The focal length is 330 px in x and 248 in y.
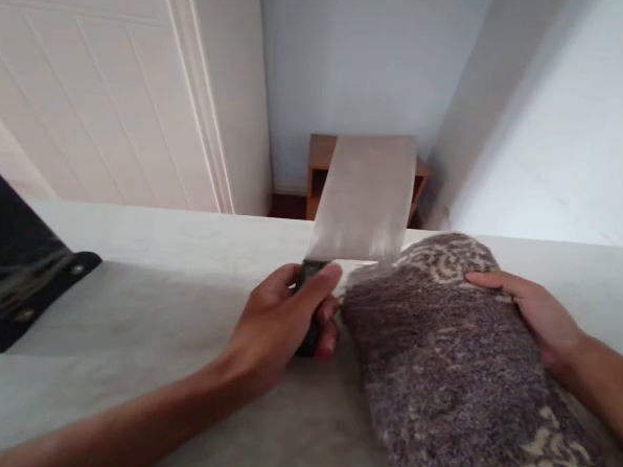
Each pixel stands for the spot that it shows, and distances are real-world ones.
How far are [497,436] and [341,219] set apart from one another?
22.9 cm

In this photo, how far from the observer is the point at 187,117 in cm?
83.5

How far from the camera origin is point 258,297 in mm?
264

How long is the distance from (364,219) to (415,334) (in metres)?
0.133

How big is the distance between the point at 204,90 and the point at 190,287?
659 millimetres

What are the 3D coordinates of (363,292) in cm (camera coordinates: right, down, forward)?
(4.7, 7.0, 29.1)

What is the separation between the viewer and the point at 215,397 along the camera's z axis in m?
0.226

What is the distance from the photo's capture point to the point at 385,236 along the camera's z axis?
274mm

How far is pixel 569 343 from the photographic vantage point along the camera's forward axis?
22.5cm

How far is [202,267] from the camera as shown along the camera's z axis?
15.23 inches

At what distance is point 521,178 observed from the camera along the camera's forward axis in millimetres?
736

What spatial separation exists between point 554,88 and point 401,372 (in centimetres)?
83.4

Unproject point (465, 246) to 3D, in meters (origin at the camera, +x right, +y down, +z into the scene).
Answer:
(0.149, 0.018, 0.296)

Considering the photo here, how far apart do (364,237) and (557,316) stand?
180 millimetres

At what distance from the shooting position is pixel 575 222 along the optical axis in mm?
578

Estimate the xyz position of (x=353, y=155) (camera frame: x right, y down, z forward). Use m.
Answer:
(0.042, -0.103, 0.320)

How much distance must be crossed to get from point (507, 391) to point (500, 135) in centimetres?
93.7

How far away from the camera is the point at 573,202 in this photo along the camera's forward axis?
579 millimetres
